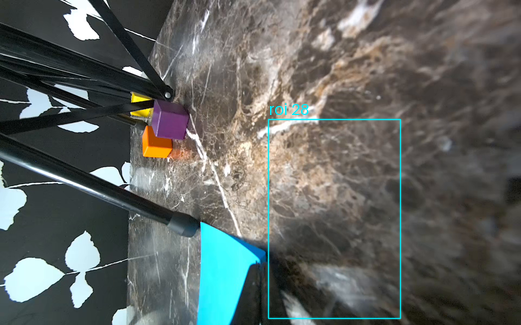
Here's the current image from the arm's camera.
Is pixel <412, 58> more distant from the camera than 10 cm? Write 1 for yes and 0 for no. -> 0
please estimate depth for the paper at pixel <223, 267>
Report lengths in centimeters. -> The camera is 13.3 cm from the paper at pixel <223, 267>.
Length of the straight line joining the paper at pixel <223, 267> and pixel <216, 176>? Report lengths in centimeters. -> Best guess: 6.4 cm.
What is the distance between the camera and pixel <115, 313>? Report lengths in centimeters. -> Maybe 55.1 cm.
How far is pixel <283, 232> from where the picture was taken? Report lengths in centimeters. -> That's 9.8 cm.
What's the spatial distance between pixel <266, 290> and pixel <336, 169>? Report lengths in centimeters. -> About 5.4 cm, straight-line.
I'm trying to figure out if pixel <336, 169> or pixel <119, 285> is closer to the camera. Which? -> Pixel <336, 169> is in front.
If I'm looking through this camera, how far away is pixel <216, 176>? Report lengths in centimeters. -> Roughly 15.2 cm from the viewpoint.
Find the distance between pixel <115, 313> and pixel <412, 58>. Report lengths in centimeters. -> That's roughly 82.2 cm.
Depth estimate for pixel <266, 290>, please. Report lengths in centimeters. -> It's roughly 7.2 cm from the lens.
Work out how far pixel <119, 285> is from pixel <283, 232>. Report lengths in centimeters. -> About 70.7 cm.
